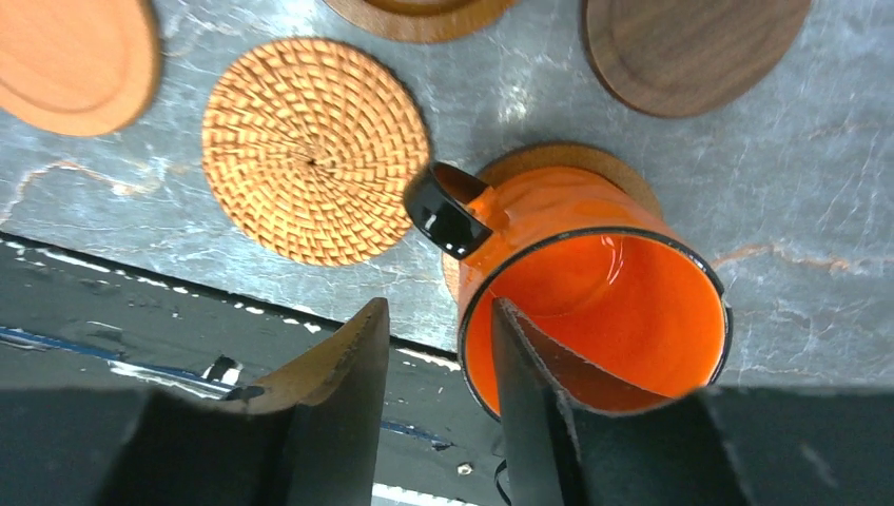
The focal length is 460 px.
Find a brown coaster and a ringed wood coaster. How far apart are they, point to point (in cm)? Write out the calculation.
Brown coaster: at (314, 141), depth ≈ 20.9 cm
Ringed wood coaster: at (554, 153), depth ≈ 20.4 cm
Difference in the image plane ≈ 10.9 cm
Depth difference = 20.9 - 20.4 = 0.5 cm
Distance = sqrt(difference in the image plane^2 + depth difference^2) = sqrt(10.9^2 + 0.5^2) = 10.9 cm
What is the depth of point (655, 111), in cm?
19.8
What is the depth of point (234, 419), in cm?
4.2
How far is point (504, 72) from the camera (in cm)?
19.9
